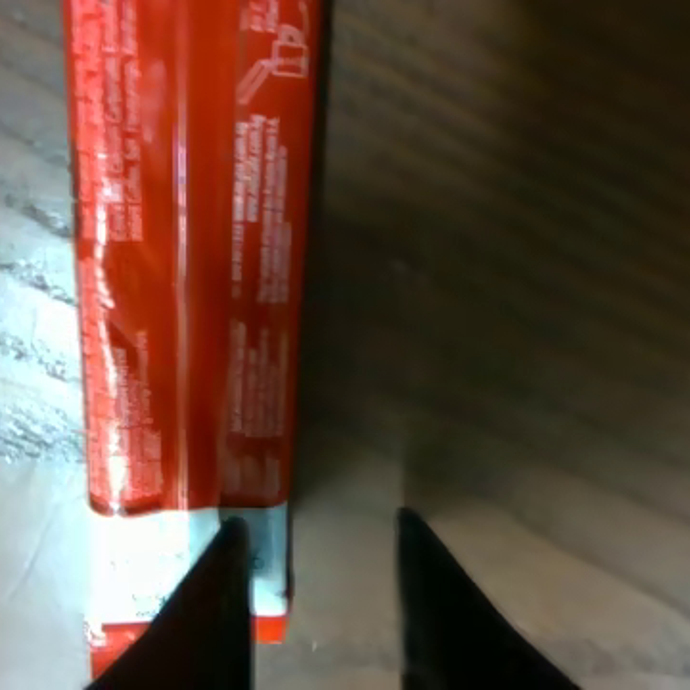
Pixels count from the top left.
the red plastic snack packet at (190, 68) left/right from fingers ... 1.4 cm to the left
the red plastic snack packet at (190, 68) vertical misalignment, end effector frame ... 7.0 cm up
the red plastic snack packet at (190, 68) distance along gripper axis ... 1.1 cm
